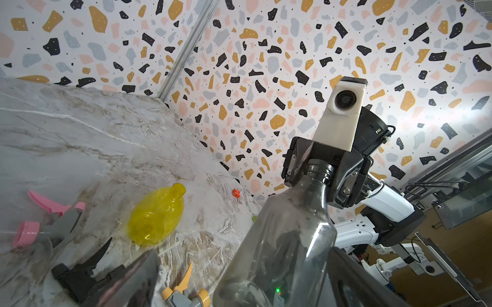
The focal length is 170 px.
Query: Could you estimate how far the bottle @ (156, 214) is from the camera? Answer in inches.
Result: approximately 13.0 inches
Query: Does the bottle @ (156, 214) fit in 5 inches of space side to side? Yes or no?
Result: yes
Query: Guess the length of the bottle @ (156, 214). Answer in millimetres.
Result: approximately 141 millimetres
